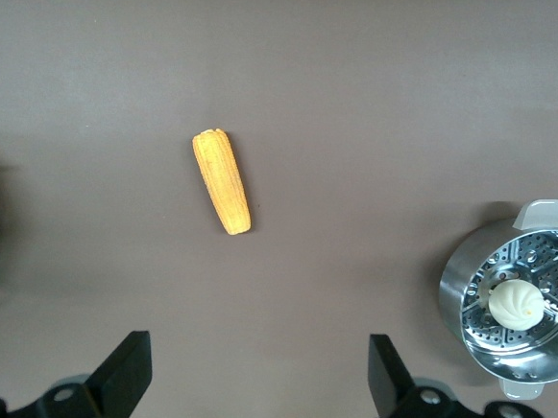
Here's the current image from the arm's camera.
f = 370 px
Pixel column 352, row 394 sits 0.634 m from the camera.
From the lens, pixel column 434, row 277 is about 0.592 m away.
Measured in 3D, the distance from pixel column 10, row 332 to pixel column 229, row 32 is 0.595 m.
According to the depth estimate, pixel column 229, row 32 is 0.526 m from the camera.
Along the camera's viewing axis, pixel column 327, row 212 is 0.574 m out.
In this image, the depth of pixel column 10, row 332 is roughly 0.618 m.
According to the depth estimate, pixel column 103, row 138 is 0.557 m from the camera.
